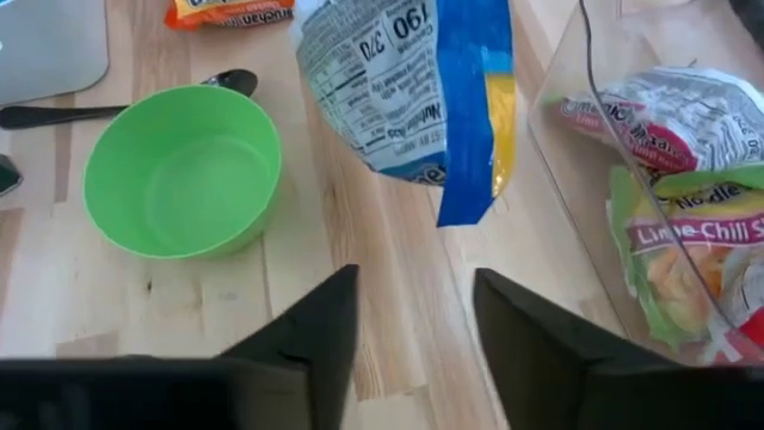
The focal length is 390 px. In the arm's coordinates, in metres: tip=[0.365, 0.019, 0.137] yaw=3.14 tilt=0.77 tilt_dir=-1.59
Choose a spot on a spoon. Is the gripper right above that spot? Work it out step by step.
Spoon: pixel (245, 85)
Where the gripper would land: (394, 337)
Error right in the image ≈ -0.108 m
Error up in the image ≈ 0.170 m
Image right, in the arm's axes = (cos(yaw), sin(yaw)) = (cos(3.14), sin(3.14)) = (-1.000, 0.002)
Image up, in the arm's axes = (-sin(yaw), cos(yaw)) = (-0.002, -1.000)
Move = error right · image right + error up · image up = -0.108 · (-1.000, 0.002) + 0.170 · (-0.002, -1.000) = (0.108, -0.170) m
New position = tip + move = (0.365, 0.019) + (0.108, -0.170) = (0.473, -0.151) m
Distance to move = √(0.108² + (-0.170)²) = 0.201 m
Lined up (within 0.02 m)? 0.201 ≥ 0.02, so no
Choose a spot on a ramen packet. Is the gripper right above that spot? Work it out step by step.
Ramen packet: pixel (707, 311)
Where the gripper would land: (394, 337)
Error right in the image ≈ 0.161 m
Error up in the image ≈ 0.007 m
Image right, in the arm's axes = (cos(yaw), sin(yaw)) = (cos(3.14), sin(3.14)) = (-1.000, 0.002)
Image up, in the arm's axes = (-sin(yaw), cos(yaw)) = (-0.002, -1.000)
Move = error right · image right + error up · image up = 0.161 · (-1.000, 0.002) + 0.007 · (-0.002, -1.000) = (-0.161, -0.007) m
New position = tip + move = (0.365, 0.019) + (-0.161, -0.007) = (0.204, 0.012) m
Distance to move = √((-0.161)² + (-0.007)²) = 0.161 m
Lined up (within 0.02 m)? 0.161 ≥ 0.02, so no
